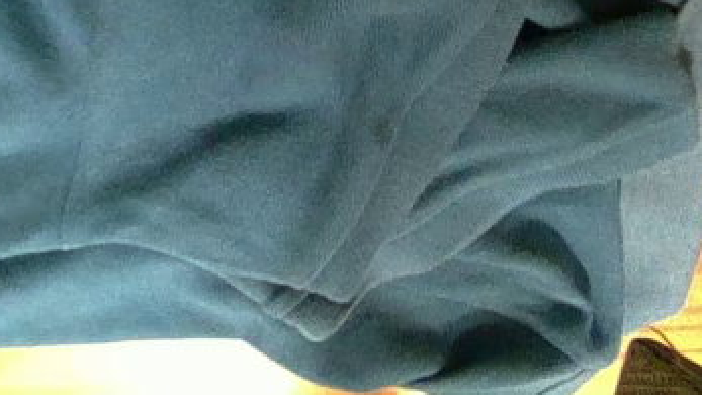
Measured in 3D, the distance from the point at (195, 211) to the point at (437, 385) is 0.134 meters.
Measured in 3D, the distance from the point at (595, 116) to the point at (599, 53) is 0.021 meters.
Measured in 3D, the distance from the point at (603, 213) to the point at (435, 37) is 0.108 meters.
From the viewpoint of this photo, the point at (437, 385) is 0.289 meters away.
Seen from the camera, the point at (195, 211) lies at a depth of 0.222 meters.
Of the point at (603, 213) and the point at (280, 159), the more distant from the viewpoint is the point at (603, 213).
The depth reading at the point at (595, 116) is 0.214 meters.
